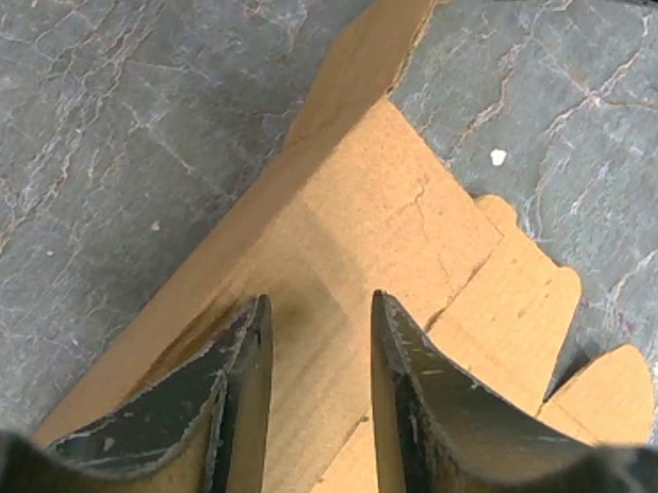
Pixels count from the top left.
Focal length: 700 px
> Which is the far one, the surface at (213, 100) or the surface at (376, 215)?
surface at (213, 100)
> Is it the case that the surface at (211, 34) lies farther from the camera than the surface at (289, 217)? True or false?
True
> depth from camera for the surface at (47, 305)
I need it in cm.
21.9
> Distance from camera: which is greater, the surface at (156, 217) or the surface at (650, 240)?
surface at (650, 240)
